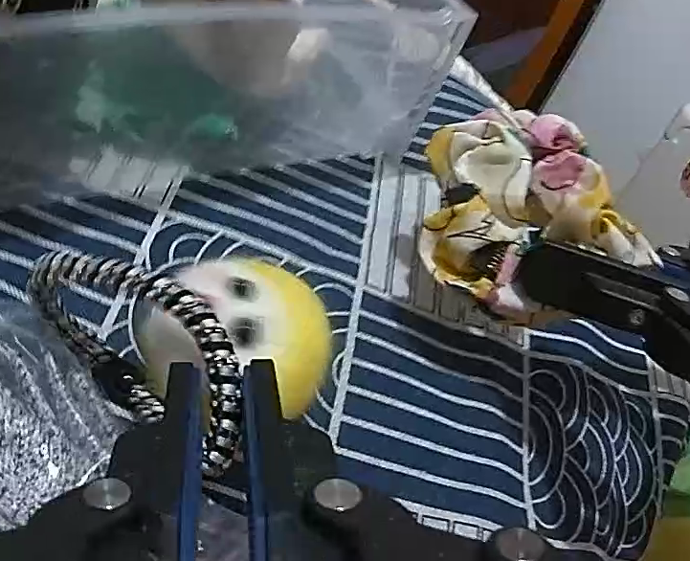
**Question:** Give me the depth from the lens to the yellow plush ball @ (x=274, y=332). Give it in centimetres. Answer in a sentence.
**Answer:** In this image, the depth of the yellow plush ball @ (x=274, y=332) is roughly 13.9 cm.

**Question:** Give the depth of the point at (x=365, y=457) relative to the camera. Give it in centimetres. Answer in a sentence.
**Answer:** In this image, the depth of the point at (x=365, y=457) is roughly 16.8 cm.

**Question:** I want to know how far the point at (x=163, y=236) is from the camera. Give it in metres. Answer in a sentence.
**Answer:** Relative to the camera, the point at (x=163, y=236) sits at a depth of 0.188 m.

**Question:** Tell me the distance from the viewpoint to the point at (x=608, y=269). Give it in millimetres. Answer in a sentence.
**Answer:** The point at (x=608, y=269) has a depth from the camera of 159 mm.

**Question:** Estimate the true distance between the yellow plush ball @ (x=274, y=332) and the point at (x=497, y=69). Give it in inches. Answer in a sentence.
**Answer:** distance from the yellow plush ball @ (x=274, y=332) to the point at (x=497, y=69) is roughly 68.9 in

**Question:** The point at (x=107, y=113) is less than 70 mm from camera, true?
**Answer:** No.

